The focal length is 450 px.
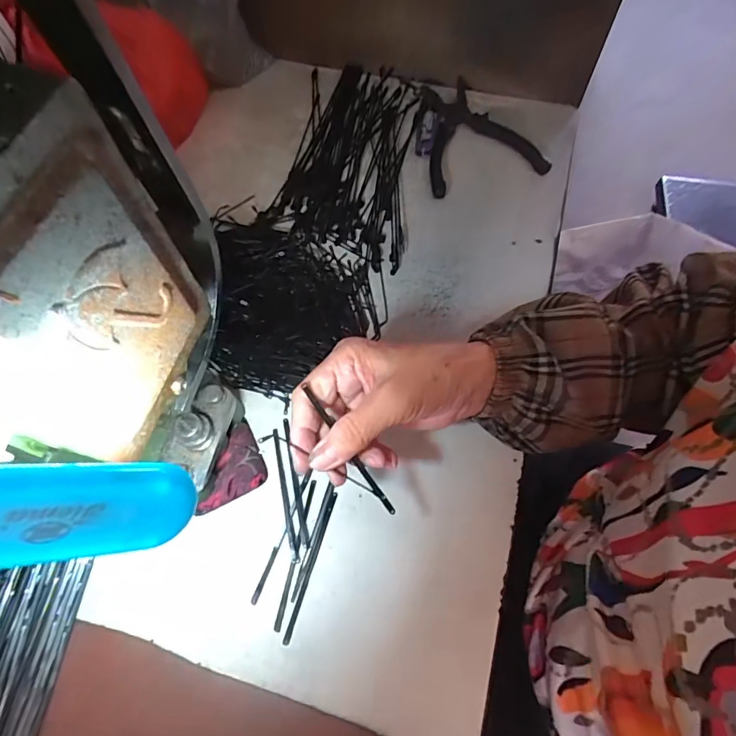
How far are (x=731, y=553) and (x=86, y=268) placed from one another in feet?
0.972

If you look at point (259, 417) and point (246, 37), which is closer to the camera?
point (259, 417)

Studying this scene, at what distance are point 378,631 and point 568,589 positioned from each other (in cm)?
16.3

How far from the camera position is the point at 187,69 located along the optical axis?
48.1cm

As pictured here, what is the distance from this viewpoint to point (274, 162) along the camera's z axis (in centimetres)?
50.0

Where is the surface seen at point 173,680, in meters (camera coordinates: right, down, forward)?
(-0.124, 0.200, 0.289)

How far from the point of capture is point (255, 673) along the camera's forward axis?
0.948 feet

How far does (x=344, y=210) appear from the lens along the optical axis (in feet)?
1.510

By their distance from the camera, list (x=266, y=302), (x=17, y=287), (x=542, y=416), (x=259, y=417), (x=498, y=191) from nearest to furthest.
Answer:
(x=17, y=287)
(x=542, y=416)
(x=259, y=417)
(x=266, y=302)
(x=498, y=191)

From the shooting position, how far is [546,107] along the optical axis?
529 millimetres

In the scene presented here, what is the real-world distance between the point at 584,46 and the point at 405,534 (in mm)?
727

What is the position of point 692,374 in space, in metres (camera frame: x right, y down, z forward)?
(0.223, 0.004, 0.311)

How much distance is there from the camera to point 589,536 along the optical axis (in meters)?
0.371

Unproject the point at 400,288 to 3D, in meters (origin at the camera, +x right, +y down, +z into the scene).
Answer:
(0.030, -0.073, 0.419)

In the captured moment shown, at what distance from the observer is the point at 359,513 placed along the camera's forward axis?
1.082ft

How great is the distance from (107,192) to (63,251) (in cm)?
2.6

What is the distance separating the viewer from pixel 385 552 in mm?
319

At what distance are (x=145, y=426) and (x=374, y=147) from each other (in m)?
0.415

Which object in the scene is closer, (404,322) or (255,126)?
(404,322)

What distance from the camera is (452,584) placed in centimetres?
31.0

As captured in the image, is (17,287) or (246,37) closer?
(17,287)

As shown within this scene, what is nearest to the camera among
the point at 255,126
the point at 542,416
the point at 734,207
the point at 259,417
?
the point at 542,416

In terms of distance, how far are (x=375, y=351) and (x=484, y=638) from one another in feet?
0.655
